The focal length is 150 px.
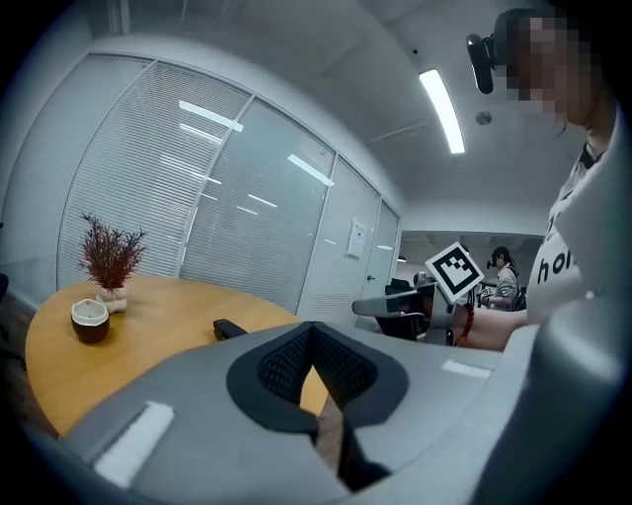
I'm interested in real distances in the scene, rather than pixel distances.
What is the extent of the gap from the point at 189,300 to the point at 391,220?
9.667ft

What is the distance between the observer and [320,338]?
9.3cm

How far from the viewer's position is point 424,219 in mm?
2559

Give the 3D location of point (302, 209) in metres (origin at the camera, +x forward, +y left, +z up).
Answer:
(1.344, 0.120, 0.392)

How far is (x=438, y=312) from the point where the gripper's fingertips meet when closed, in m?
0.15

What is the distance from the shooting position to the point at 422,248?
3.37 m

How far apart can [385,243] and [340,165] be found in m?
1.53

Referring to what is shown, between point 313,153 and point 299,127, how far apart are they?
0.30 m

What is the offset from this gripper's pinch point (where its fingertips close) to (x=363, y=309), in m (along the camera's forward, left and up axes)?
(0.081, -0.058, -0.026)

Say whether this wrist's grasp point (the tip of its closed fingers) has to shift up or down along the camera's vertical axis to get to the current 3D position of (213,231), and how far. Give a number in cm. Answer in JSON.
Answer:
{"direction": "up", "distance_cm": 19.5}

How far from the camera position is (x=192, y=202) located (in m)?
0.79

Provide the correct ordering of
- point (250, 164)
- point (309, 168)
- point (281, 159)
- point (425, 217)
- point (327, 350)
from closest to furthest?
point (327, 350), point (250, 164), point (281, 159), point (309, 168), point (425, 217)

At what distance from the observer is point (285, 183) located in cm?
121.2

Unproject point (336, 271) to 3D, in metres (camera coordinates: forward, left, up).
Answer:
(1.703, -0.238, -0.233)

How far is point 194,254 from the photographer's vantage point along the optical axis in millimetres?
831

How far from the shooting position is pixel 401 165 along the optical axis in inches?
95.87

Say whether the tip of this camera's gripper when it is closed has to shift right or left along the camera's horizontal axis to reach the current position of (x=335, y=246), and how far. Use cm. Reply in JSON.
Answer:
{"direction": "right", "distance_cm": 21.2}

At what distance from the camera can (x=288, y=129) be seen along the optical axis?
3.818ft

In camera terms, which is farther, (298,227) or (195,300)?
(298,227)

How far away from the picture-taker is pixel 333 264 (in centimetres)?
166.6

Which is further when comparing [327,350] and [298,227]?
[298,227]

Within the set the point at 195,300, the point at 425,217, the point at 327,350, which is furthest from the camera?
the point at 425,217

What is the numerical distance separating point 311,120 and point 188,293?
6.175 feet

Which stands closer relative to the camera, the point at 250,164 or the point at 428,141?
the point at 250,164

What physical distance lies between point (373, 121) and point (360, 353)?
275.3 cm

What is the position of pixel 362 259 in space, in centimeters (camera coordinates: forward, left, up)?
(203.1, -66.3, -11.5)

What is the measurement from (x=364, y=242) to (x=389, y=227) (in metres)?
0.88
